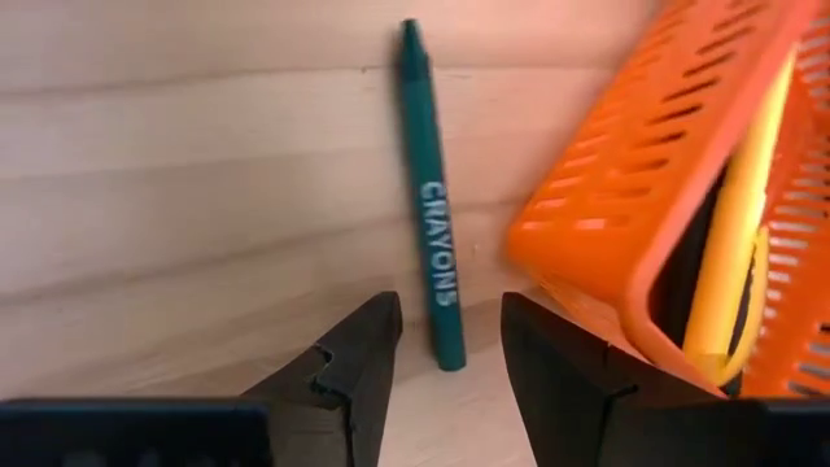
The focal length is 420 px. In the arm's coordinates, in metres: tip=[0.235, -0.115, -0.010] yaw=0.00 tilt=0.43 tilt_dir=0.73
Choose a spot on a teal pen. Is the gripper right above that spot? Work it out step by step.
Teal pen: pixel (428, 183)
Where the gripper would land: (452, 306)
Error right in the picture ≈ -0.008 m
Error up in the picture ≈ 0.031 m
Picture right, in the arm's axes = (cos(yaw), sin(yaw)) = (cos(0.00), sin(0.00)) = (1.000, 0.000)
Picture up, in the arm's axes = (-sin(yaw), cos(yaw)) = (0.000, 1.000)
Move = error right * picture right + error up * picture up = -0.008 * (1.000, 0.000) + 0.031 * (0.000, 1.000) = (-0.008, 0.031) m
New position = tip + move = (0.235, -0.115) + (-0.008, 0.031) = (0.227, -0.084) m
Length of the move = sqrt((-0.008)^2 + 0.031^2) = 0.032 m
Lined up (within 0.02 m)? 0.032 >= 0.02, so no
